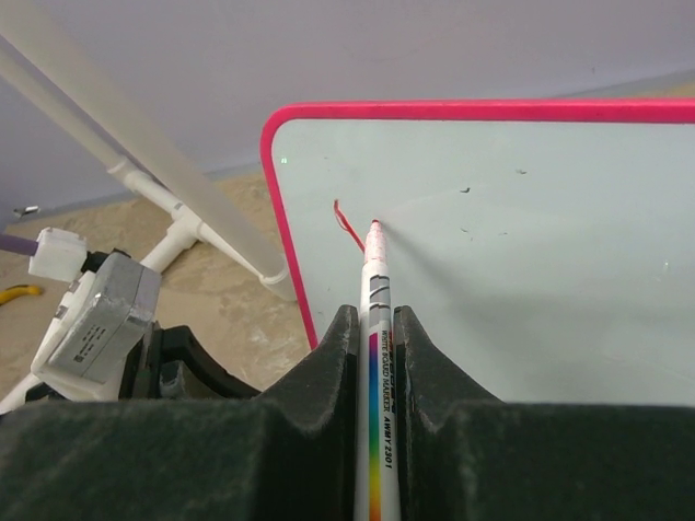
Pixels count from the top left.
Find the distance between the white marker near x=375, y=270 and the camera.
Its depth is about 0.154 metres.
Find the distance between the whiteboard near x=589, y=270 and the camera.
Its depth is about 0.159 metres.
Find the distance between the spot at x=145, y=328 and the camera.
Its depth is about 0.207 metres.
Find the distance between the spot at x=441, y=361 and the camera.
Its depth is about 0.099 metres.
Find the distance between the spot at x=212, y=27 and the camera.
Its depth is about 0.535 metres.
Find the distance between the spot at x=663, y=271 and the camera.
Its depth is about 0.144 metres.
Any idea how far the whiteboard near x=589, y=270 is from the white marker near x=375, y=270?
Approximately 0.075 metres.
